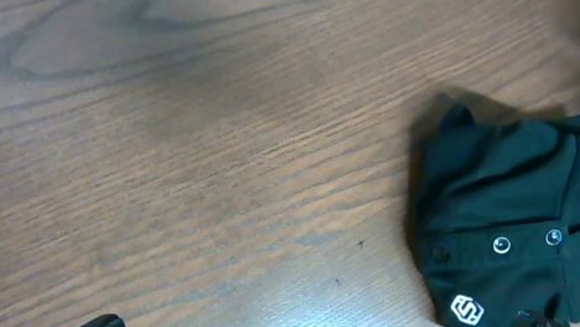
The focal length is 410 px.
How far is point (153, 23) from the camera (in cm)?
35.2
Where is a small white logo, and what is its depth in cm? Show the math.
Location: (466, 307)
Edge pixels: (454, 300), (478, 320)
Size in the image = √((478 − 454)² + (320 − 300)²) = 31 px
Actual size ≈ 2.4 cm
Distance from the camera = focal length × actual size / size in the image = 410 × 2.4 / 31 = 31.7 cm
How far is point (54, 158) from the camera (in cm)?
32.5
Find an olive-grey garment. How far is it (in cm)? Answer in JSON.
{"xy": [540, 198], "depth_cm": 32.7}
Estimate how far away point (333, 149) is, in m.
0.36
